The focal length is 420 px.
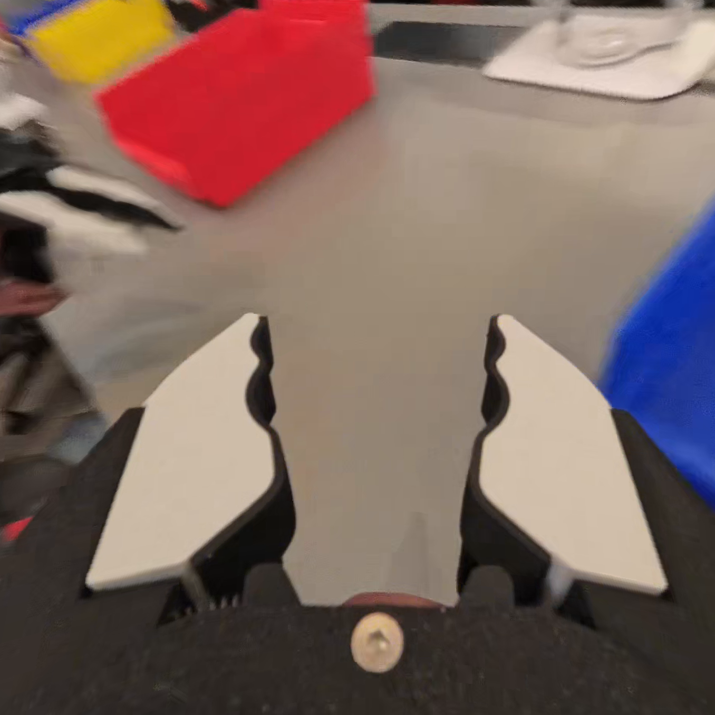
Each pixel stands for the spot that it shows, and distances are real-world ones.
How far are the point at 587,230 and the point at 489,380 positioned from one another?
0.953 feet

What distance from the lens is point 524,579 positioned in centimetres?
6.6

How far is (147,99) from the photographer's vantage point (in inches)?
21.95

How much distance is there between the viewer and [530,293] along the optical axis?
0.997ft

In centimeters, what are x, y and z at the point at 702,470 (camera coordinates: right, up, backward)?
(14.1, -4.5, -16.5)

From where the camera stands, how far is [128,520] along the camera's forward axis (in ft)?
0.23

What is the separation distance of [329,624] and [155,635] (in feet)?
0.07

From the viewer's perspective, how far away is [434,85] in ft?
1.74

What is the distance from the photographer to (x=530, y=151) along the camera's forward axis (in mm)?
399

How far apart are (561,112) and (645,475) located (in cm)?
47.6

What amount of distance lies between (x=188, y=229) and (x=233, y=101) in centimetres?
14.4

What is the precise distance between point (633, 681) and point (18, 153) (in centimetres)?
41.2

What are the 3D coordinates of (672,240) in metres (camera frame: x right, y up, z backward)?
(0.232, 0.087, -0.294)

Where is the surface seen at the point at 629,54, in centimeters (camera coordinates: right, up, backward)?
(29.7, 33.0, -43.3)

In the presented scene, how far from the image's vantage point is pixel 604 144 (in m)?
0.38

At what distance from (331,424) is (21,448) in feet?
4.88

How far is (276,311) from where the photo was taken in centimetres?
37.1

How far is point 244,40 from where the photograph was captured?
0.60m
